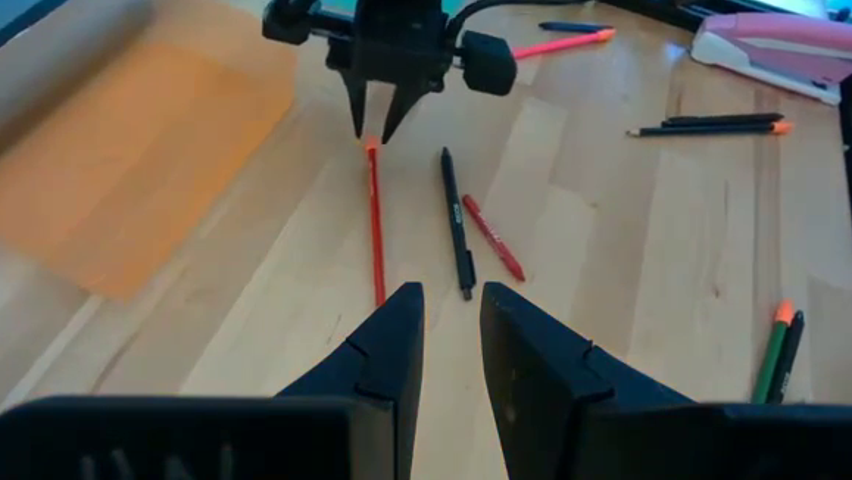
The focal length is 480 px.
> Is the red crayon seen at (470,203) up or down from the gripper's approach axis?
down
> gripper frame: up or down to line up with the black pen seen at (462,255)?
down
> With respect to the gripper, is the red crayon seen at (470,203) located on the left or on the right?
right
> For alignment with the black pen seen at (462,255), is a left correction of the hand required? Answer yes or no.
no
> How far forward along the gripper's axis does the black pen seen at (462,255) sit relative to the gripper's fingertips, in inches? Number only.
9.9
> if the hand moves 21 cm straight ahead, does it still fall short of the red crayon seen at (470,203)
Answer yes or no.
yes
